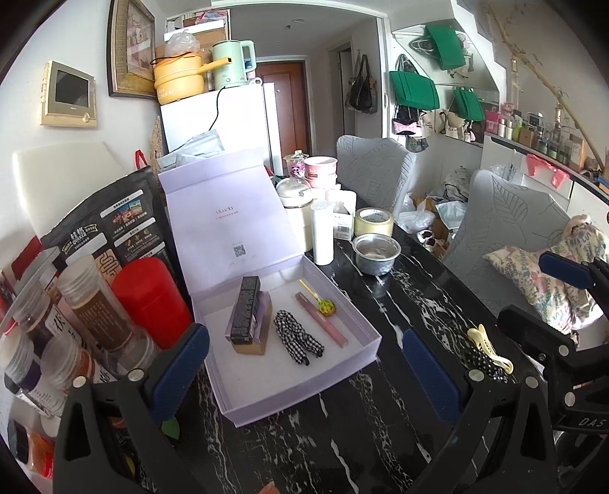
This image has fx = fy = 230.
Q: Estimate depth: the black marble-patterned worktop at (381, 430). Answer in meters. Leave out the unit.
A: 0.222
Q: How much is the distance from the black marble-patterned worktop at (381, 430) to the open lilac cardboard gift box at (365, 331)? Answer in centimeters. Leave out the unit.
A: 14.4
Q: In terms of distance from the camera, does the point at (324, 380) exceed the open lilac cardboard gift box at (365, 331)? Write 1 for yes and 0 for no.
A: 0
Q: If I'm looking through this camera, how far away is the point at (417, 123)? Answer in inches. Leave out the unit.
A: 61.9
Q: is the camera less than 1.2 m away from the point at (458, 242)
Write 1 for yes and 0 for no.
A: 1
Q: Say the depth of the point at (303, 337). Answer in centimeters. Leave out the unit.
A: 32.9
